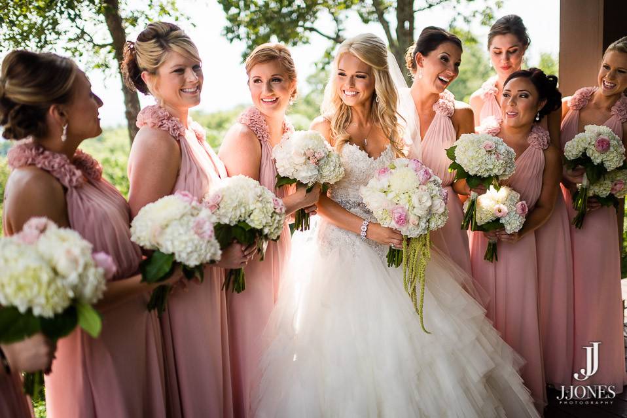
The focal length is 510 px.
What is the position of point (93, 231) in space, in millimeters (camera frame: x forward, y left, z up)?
(2467, 1072, -109)

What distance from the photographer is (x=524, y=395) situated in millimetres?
3559

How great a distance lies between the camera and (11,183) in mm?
2264

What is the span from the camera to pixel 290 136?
3.53 meters

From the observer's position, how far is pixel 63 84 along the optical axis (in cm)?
237

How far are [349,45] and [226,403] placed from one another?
8.51 ft

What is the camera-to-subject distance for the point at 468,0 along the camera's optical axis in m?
8.12

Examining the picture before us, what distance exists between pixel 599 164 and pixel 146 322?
152 inches

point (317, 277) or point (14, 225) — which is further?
point (317, 277)

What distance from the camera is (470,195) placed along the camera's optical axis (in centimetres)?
411

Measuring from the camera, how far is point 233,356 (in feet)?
11.5

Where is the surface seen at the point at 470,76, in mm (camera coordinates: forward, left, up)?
(21938, -6833, 5739)

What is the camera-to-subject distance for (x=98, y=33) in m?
4.91

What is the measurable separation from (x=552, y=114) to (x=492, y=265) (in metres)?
1.42

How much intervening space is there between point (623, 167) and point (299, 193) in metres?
3.08

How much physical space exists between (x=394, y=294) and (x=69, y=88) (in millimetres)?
2295

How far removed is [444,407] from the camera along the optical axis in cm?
309

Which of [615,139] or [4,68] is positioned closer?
[4,68]

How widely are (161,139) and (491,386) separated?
276cm

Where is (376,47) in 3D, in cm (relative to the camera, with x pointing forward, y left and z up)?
(361, -45, 116)

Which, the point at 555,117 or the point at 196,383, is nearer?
the point at 196,383

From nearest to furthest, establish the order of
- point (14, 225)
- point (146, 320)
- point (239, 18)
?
point (14, 225)
point (146, 320)
point (239, 18)

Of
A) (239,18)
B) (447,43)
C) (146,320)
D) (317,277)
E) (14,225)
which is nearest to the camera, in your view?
(14,225)
